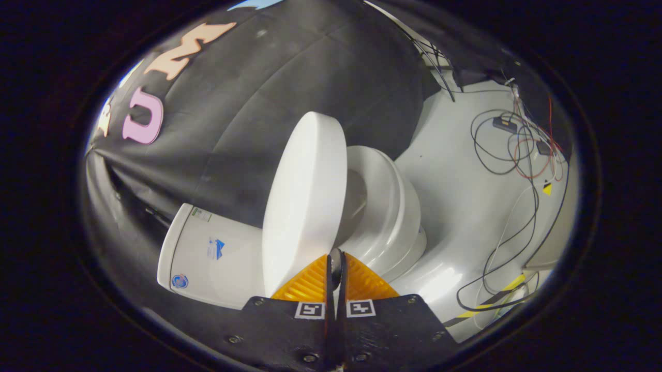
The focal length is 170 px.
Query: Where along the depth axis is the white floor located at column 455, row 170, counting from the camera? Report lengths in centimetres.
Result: about 55.5 cm
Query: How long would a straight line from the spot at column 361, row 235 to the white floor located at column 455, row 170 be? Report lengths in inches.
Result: about 21.8 in
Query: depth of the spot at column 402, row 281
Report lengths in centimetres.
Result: about 46.3 cm
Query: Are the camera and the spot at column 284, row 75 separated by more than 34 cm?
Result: yes
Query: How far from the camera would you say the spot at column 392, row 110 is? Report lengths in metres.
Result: about 0.643 m
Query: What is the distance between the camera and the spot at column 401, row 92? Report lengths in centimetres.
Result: about 59.0 cm
